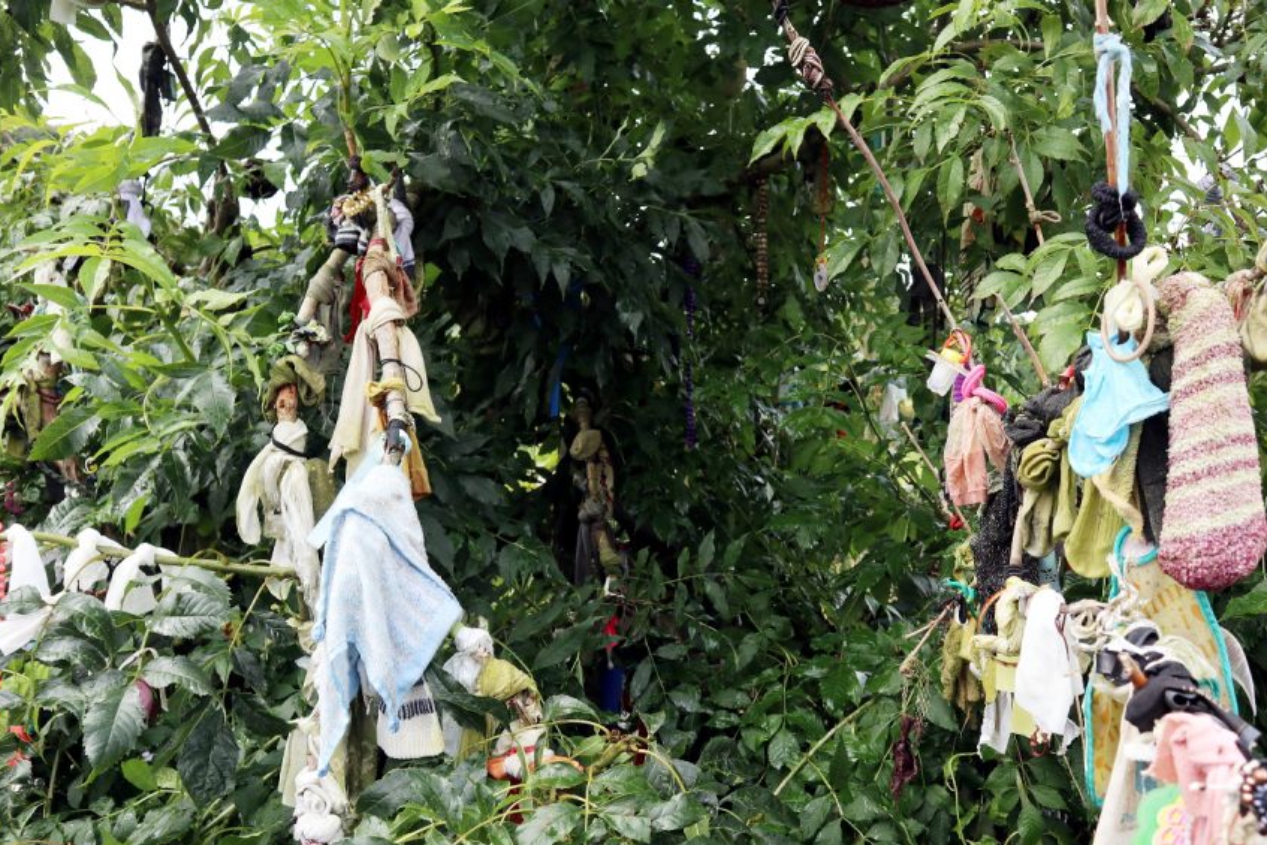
> Work out how far the moss colored cloth seen at (1046, 492) is from the camera's viewpoint.
A: 5 ft B: 7 ft C: 11 ft D: 18 ft
A
> Report the depth value at the pink striped fuzzy sock seen at (1210, 444).
A: 2 ft B: 4 ft
B
> Tell me the distance from the camera to the light blue towel seen at (374, 598).
A: 2 ft B: 1 ft C: 5 ft
C
> Please estimate how far the light blue towel seen at (374, 598) lies from the pink striped fuzzy sock seen at (1210, 444).
2 ft.
> check: width of the light blue towel seen at (374, 598) < 0.3 ft?
A: Yes B: No
B
